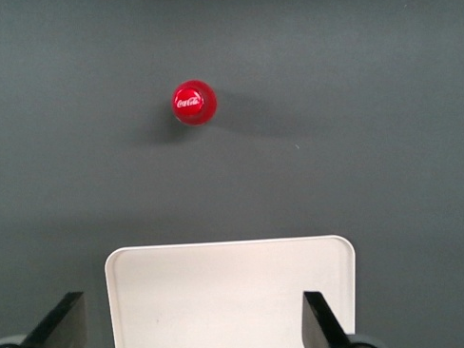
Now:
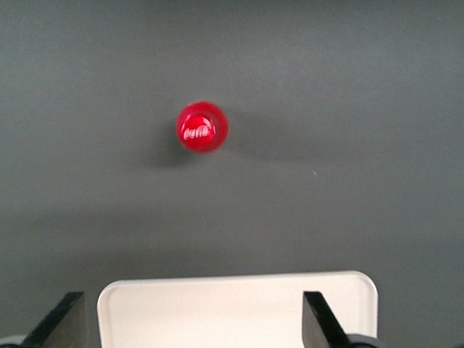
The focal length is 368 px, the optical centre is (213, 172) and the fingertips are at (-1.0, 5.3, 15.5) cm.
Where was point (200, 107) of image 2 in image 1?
[191, 84]
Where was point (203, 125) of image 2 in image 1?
[194, 97]
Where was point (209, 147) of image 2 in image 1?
[200, 118]
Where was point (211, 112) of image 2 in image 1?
[201, 88]
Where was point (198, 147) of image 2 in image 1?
[189, 116]
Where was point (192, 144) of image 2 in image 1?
[184, 112]
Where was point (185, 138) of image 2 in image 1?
[178, 107]
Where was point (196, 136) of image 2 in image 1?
[187, 105]
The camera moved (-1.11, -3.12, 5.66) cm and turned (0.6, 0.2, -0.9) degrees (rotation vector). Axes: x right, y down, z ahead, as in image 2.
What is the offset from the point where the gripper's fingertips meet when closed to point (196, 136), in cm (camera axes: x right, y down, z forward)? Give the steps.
Match in image 1: (187, 105)
Lens distortion: small
Without the rotation = (187, 105) rotated by (-0.6, -0.2, 0.9) degrees = (187, 109)
Disparity in y = 109 - 136 = -27 px
Pixels from centre = 109 - 172 = -63 px
Depth = (focal length × move down - pixels from centre × move ahead) / disparity = (368 × (-3.12) - (-63) × 5.66) / (-27) = (-1148.16 - (-356.58)) / (-27) = -791.58 / (-27) = 29.3 cm
Right of the camera = (x - centre x) × depth / focal length = (196 - 213) × 29.3 / 368 = -1.4 cm
Down from the camera = (y - centre y) × depth / focal length = (136 - 172) × 29.3 / 368 = -2.9 cm
Offset = (right, down, depth) - fingertips = (-1.4, -2.9, 29.3) - (-1.0, 5.3, 15.5) = (-0.4, -8.2, 13.8) cm
Between the fingers? no
